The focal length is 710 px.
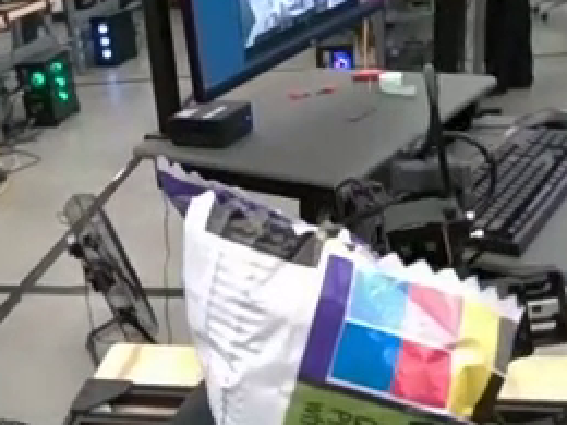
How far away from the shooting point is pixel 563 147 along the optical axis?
4.009ft

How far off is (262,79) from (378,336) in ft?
4.890

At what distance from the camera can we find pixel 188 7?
1010 mm

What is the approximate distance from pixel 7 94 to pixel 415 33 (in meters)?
2.331

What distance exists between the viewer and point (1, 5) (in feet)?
13.296

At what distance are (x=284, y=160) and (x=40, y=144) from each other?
3293 millimetres

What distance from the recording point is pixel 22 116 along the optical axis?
13.767 feet

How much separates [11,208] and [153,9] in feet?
8.079

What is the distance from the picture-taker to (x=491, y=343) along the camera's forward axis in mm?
73

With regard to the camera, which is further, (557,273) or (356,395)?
(557,273)

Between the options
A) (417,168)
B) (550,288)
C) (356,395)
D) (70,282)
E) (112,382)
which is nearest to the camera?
(356,395)

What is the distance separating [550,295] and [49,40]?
435.4cm

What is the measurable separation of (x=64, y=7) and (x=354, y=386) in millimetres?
5013

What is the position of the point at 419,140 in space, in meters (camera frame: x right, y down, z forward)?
(0.214, -0.114, 1.174)

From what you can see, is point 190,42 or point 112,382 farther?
point 190,42

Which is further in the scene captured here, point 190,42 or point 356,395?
point 190,42

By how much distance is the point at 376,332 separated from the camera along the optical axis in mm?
71

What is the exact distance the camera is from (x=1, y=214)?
321.5 centimetres

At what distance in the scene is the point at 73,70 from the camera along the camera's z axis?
4530 mm

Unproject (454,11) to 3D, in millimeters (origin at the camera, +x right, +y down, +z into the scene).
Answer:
(714, -849, 3153)

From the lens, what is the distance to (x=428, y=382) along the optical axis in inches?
2.75

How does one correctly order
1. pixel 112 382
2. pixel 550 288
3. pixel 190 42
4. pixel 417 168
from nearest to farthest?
pixel 550 288 → pixel 417 168 → pixel 112 382 → pixel 190 42

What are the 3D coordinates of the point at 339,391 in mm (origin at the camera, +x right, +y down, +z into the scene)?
(5, 17, 69)
